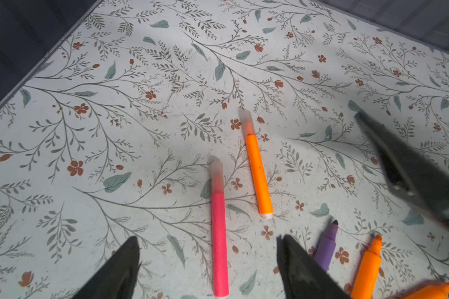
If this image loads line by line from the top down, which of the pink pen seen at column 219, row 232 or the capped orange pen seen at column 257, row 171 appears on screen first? the capped orange pen
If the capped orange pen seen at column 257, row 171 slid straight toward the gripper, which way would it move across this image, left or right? left
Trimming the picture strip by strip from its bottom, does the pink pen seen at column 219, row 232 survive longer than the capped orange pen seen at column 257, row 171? no
